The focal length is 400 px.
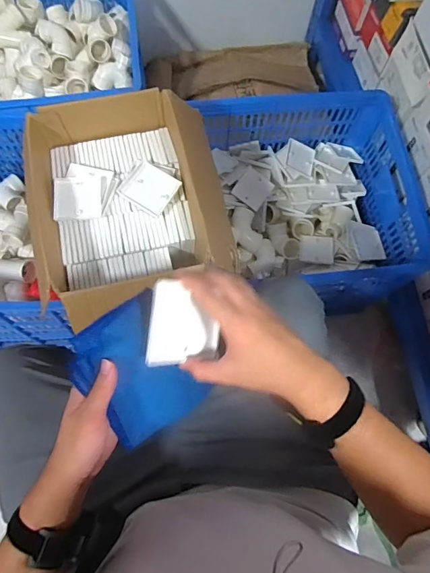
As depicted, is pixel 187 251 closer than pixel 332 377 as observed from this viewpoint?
No

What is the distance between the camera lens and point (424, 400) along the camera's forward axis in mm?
1002

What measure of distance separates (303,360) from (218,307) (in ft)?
0.314

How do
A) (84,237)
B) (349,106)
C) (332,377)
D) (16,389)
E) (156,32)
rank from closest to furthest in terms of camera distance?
(332,377) → (16,389) → (84,237) → (349,106) → (156,32)

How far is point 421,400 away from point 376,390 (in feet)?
0.555

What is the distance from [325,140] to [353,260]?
356 mm

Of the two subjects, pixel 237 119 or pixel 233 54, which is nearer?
pixel 237 119

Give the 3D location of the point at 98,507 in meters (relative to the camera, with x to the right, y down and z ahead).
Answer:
(-0.136, 0.256, 0.467)

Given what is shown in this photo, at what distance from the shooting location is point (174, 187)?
2.521 feet

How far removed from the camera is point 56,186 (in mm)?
754

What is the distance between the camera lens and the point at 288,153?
1.089 m

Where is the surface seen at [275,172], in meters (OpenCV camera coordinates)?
(0.168, -0.312, 1.104)

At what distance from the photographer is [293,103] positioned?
3.289ft

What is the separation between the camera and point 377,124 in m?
1.021

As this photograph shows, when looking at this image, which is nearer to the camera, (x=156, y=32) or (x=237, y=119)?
(x=237, y=119)

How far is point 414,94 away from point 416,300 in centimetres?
51.1

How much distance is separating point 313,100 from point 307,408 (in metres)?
0.863

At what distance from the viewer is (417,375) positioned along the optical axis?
1.027 metres

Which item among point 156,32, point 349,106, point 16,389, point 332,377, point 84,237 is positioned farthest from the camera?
point 156,32

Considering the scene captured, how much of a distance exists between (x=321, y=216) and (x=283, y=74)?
517mm

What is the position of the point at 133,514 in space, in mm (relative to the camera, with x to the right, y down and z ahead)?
(-93, 263, 463)

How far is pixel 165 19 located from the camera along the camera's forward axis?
51.44 inches

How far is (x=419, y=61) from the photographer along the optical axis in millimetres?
942
